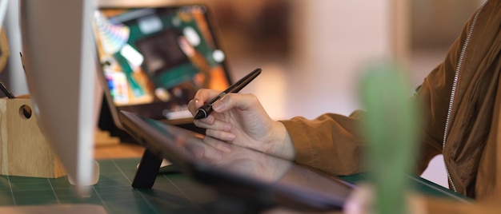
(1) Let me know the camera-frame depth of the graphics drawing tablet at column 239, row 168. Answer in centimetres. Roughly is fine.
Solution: 142
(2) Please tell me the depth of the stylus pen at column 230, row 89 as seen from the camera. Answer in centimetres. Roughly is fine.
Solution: 184
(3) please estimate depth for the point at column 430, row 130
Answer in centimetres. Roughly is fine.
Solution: 195
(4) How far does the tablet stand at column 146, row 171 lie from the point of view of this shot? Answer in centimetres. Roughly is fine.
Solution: 171
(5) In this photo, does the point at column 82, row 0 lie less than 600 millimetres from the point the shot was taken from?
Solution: no
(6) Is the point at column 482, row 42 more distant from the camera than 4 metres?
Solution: no
